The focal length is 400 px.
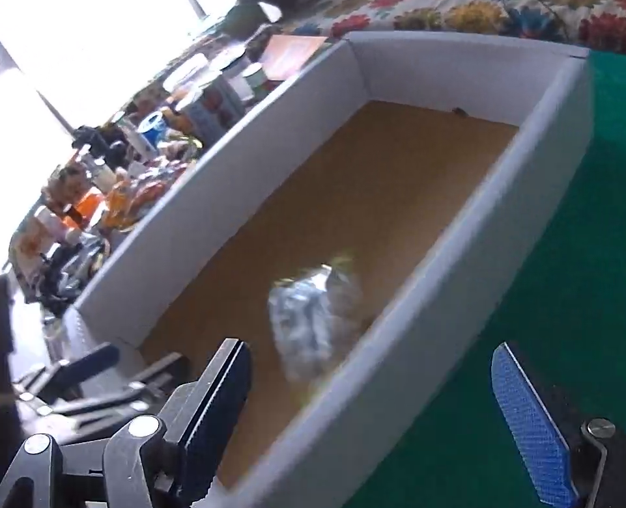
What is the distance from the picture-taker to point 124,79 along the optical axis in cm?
258.3

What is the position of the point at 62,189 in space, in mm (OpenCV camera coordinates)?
(-801, -192, 1088)

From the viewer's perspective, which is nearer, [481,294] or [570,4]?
[481,294]

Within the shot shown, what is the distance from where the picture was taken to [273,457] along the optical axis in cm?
18.2

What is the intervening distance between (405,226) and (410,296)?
0.569 feet

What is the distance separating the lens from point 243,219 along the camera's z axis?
0.467 meters

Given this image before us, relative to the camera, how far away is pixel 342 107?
50.0cm

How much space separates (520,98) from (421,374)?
0.914 ft

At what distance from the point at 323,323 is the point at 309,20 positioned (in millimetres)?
1183

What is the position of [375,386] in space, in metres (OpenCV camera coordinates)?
(0.031, 0.068, 0.198)

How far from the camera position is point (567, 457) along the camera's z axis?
5.9 cm

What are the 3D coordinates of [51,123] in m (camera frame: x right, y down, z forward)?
(-1.941, -0.903, 2.366)

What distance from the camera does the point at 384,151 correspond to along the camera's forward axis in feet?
1.449

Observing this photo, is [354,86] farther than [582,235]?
Yes

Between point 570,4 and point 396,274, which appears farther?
point 570,4

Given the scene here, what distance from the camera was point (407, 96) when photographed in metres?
0.450

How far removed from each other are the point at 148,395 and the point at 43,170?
3035 millimetres

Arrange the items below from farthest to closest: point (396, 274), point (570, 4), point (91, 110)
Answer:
1. point (91, 110)
2. point (570, 4)
3. point (396, 274)

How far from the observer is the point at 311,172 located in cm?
47.9

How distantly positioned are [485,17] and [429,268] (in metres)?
0.789

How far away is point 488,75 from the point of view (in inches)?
13.18

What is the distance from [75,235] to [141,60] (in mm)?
2377

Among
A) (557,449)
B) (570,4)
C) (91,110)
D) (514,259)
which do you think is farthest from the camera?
(91,110)
